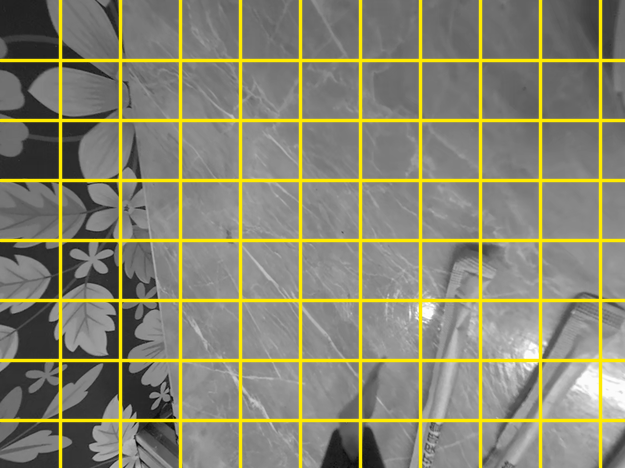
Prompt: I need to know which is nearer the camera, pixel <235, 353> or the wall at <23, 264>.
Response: Pixel <235, 353>.

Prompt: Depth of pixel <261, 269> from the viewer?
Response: 203 millimeters.

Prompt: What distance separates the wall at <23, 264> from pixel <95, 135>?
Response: 105 millimeters.

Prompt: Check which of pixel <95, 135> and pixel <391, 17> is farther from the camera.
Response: Pixel <95, 135>.

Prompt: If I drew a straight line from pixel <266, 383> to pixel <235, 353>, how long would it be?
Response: 30 millimeters.

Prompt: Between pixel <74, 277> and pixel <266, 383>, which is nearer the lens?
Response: Pixel <266, 383>.

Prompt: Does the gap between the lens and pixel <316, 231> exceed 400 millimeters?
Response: No.

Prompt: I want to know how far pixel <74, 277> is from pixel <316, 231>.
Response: 249 millimeters.

